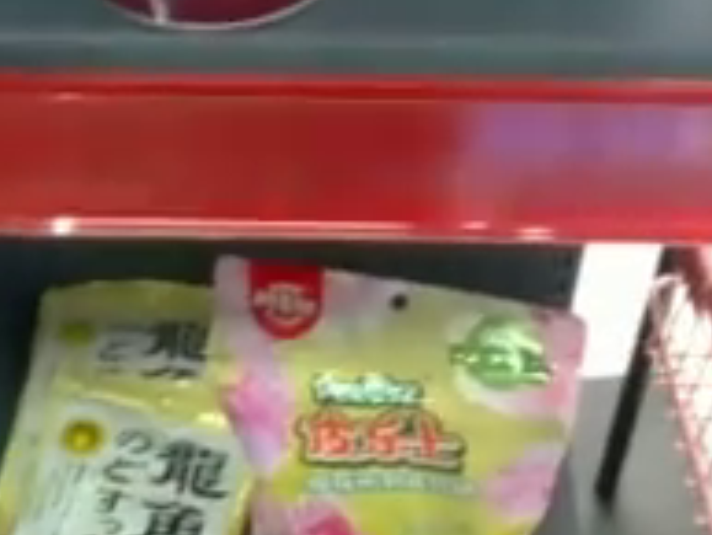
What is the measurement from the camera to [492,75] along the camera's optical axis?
291 millimetres

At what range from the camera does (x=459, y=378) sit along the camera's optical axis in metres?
0.542

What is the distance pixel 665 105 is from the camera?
0.293m

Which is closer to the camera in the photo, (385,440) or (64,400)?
(385,440)

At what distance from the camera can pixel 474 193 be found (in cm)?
30.2

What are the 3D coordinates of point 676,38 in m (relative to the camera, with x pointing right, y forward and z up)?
(0.075, 0.295, 0.053)

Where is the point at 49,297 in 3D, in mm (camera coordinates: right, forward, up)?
(-195, 767, -21)

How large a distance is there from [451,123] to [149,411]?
447 mm

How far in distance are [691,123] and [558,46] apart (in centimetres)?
3.7

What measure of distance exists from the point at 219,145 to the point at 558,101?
81 millimetres

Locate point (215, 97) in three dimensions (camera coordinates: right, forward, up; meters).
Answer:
(-0.034, 0.290, 0.039)

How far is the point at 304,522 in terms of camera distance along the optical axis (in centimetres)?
59.8

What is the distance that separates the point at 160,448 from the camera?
68.3 cm

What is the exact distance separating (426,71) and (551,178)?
4.0cm

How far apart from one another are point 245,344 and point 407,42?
29.4 centimetres

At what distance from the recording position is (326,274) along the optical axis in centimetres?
55.7

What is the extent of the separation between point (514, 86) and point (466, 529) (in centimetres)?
33.9

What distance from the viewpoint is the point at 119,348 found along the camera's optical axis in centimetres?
73.5

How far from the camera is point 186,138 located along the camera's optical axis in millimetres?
295
